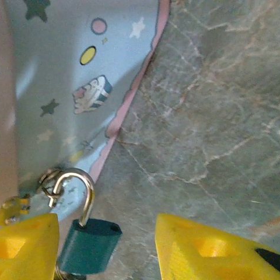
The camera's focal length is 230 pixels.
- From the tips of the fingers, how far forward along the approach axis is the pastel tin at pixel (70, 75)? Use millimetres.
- 10 mm
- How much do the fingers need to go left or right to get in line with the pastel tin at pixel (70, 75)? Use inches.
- 0.5 in left
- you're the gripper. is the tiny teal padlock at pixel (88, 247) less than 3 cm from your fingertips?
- yep
